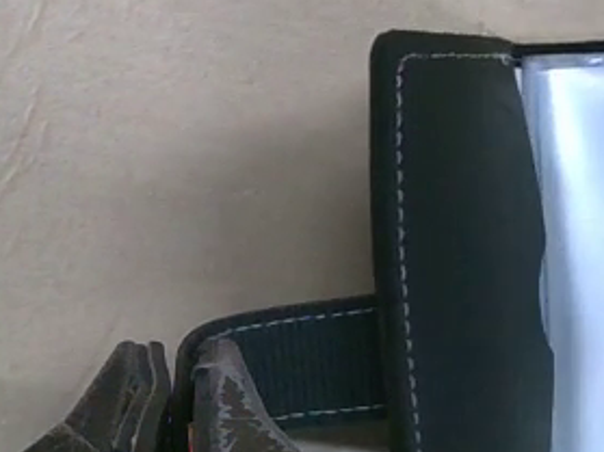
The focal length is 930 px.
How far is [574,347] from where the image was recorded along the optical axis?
20.6cm

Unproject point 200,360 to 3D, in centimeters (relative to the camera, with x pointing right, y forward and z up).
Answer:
(-1.4, 13.0, -1.9)

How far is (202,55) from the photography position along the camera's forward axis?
19.0 cm

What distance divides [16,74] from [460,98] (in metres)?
0.087

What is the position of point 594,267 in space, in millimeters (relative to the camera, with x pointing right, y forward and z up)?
(62, 206, -9)

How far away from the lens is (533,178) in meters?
0.174

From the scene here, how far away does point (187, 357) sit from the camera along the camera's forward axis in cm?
13.7

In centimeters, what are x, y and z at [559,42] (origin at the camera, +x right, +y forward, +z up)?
(5.7, 21.2, 4.1)

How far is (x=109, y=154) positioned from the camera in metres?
0.187

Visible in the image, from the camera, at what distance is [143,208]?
190 mm

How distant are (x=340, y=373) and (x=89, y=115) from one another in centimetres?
7.1

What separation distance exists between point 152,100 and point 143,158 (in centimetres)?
1.2

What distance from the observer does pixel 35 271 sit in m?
0.185

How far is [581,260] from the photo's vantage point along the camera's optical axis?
0.205 m

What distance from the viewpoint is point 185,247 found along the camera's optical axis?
193mm
